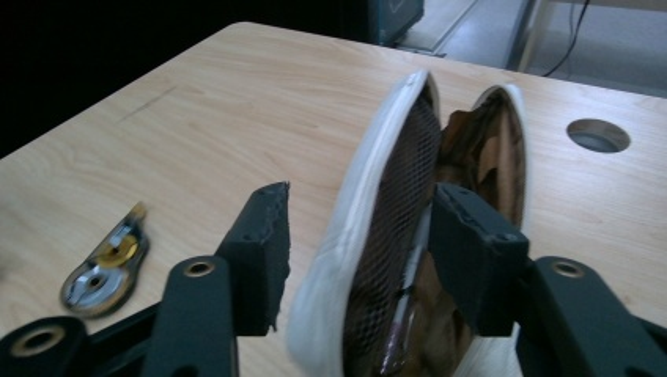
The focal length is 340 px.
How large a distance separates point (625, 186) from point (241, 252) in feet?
1.05

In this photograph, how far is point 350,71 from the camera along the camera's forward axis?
0.44 meters

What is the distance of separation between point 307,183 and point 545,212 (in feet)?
0.64

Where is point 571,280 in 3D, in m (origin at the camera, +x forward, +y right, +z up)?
(0.064, 0.045, -0.017)

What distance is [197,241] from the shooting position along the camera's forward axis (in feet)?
0.92

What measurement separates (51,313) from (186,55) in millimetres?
403

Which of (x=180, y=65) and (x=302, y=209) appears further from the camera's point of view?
(x=180, y=65)

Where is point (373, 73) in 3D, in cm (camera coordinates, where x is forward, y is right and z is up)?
(42.8, 5.2, 14.6)

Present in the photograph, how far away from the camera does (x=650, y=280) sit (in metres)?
0.22

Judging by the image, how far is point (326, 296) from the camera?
0.420 feet

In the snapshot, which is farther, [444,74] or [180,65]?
[180,65]

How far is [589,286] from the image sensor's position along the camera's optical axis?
63 mm

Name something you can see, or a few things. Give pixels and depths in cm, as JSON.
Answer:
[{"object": "pouch", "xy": [394, 148], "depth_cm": 16.5}]

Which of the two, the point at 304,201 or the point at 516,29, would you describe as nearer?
the point at 304,201

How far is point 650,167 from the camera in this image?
28.0cm

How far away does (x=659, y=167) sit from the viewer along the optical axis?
27.9 cm

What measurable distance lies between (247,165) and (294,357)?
0.23 metres

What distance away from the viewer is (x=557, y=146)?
30.7 centimetres
